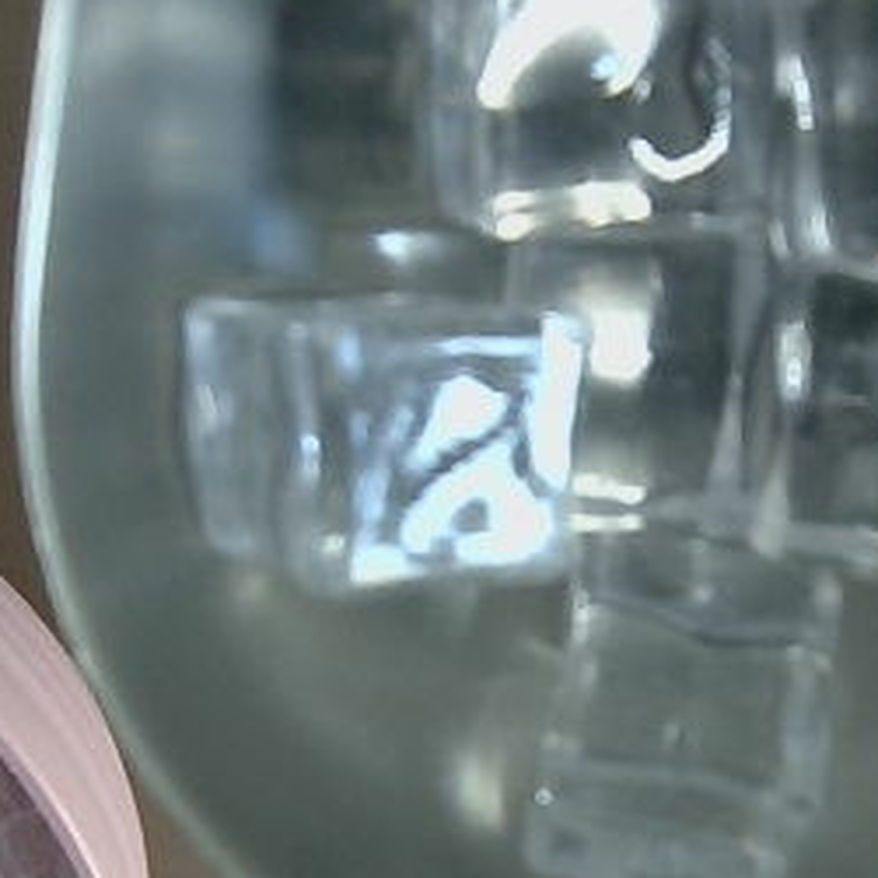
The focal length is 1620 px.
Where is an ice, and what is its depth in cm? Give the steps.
Location: (376, 442)
Opposite edges: (187, 445), (568, 445)
Size in pixels = 568 - 187 = 381 px
Physical size ≈ 2.5 cm
Distance = focal length * physical size / size in pixels = 1620 * 2.5 / 381 = 10.6 cm
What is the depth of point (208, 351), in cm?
10.5
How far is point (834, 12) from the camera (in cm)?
10.3
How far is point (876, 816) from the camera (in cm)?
10.3
